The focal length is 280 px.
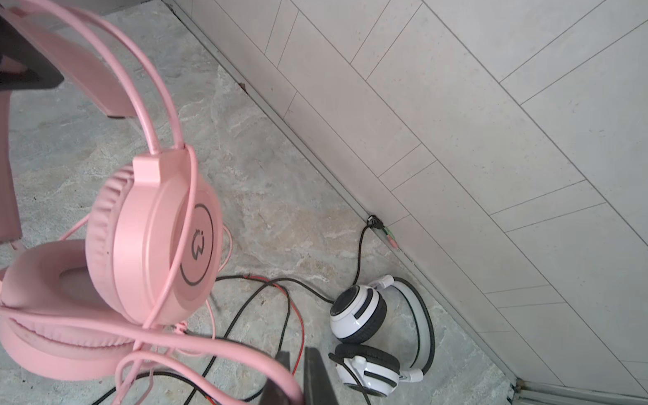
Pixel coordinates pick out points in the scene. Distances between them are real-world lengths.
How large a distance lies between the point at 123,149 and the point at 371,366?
1.693ft

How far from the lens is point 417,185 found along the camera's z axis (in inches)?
21.48

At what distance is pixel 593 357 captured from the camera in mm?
536

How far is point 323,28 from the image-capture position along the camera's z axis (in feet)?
1.544

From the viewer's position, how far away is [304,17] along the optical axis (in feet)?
1.571

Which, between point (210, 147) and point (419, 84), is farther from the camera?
point (210, 147)

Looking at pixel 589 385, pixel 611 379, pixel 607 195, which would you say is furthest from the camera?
pixel 589 385

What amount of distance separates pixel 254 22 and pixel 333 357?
586 millimetres

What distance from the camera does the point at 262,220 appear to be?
1.694 feet

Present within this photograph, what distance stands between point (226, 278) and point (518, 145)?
0.468 m

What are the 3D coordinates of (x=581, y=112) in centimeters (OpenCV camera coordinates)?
(29.3, -9.7, 35.7)

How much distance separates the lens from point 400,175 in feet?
1.822

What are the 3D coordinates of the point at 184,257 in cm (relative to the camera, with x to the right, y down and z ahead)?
(-8.7, 3.2, 16.4)

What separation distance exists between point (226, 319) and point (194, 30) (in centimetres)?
59.3

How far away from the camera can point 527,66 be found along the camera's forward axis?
35.9 cm

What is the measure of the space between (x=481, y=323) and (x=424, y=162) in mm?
390

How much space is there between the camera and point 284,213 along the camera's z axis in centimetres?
54.2

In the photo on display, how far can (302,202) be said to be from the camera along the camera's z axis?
568mm

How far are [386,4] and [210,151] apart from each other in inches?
14.36

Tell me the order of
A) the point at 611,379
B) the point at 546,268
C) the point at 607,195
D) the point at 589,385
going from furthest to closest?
the point at 589,385, the point at 611,379, the point at 546,268, the point at 607,195

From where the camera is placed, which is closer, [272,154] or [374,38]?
[374,38]

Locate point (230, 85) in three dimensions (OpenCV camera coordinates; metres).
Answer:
(-0.206, -0.236, 0.591)
